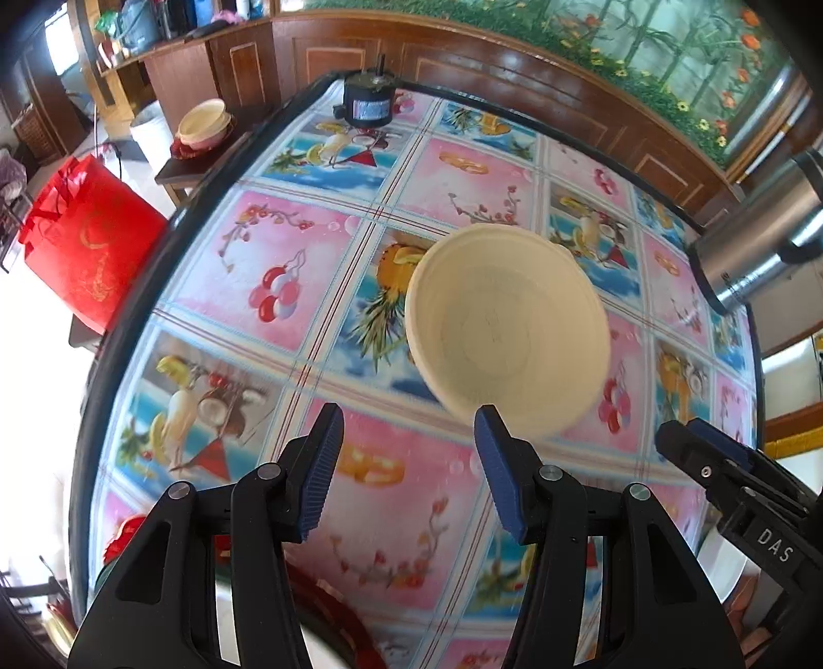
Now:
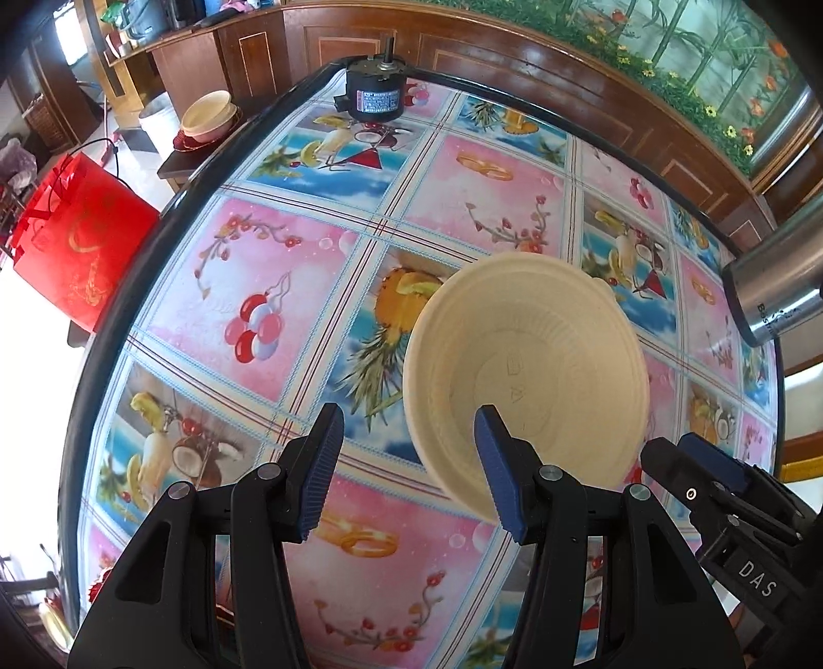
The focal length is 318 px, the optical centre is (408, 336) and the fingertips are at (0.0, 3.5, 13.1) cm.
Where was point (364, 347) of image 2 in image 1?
[370, 304]
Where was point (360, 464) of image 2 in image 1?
[369, 399]
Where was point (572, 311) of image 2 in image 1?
[540, 273]
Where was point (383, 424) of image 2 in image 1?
[387, 365]
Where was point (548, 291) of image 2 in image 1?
[518, 255]
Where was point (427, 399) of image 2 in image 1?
[423, 345]
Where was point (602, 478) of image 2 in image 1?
[575, 403]
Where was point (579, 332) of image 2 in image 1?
[547, 290]
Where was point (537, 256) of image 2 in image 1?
[507, 227]
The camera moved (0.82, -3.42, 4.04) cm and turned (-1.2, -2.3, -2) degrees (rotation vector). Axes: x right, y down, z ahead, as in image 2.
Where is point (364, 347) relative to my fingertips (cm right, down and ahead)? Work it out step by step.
Same point in image 1: (370, 304)
Lens distortion: small
With the camera's turn undone = (370, 304) rotated by (1.2, 2.3, 2) degrees = (384, 296)
Parallax in y = 296 - 347 = -51 px
Pixels from centre = 296 - 336 = -40 px
Depth = (focal length * move down - pixels from centre * move ahead) / parallax = (318 * (-3.42) - (-40) * 4.04) / (-51) = (-1087.56 - (-161.6)) / (-51) = -925.96 / (-51) = 18.2 cm
Right of the camera = (x - centre x) * depth / focal length = (364 - 408) * 18.2 / 318 = -2.5 cm
Down from the camera = (y - centre y) * depth / focal length = (347 - 336) * 18.2 / 318 = 0.6 cm
From the fingertips = (right, down, depth) - fingertips = (-2.5, 0.6, 18.2) - (0.0, 3.5, 13.1) = (-2.5, -2.9, 5.1) cm
Between the fingers? no
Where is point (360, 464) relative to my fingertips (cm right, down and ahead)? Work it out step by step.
Same point in image 1: (369, 399)
Lens distortion: too large to triangulate
Depth by eye: about 16.3 cm
Right of the camera: about -2.6 cm
Down from the camera: about 7.0 cm
From the fingertips = (right, down, depth) - fingertips = (-2.6, 7.0, 16.3) - (0.0, 3.5, 13.1) = (-2.6, 3.5, 3.2) cm
Between the fingers? no
